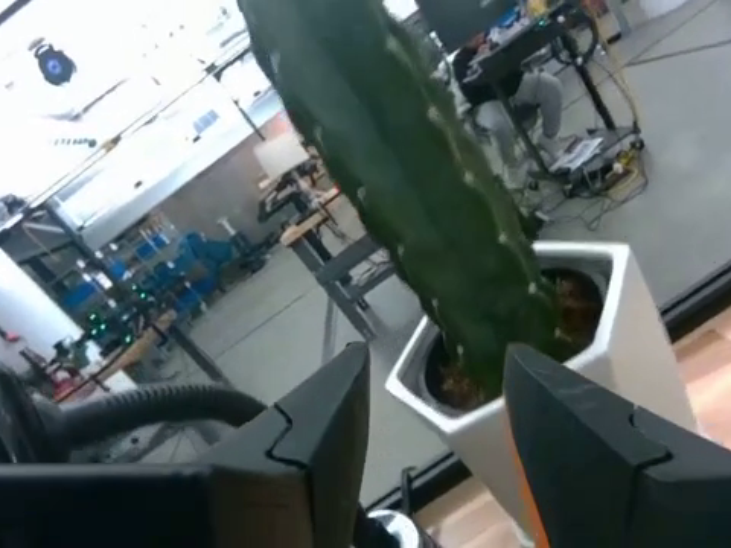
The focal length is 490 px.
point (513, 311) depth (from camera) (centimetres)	23
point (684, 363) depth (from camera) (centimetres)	33
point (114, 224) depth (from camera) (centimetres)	435
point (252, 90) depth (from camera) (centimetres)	406
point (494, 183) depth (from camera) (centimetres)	23
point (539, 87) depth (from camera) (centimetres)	315
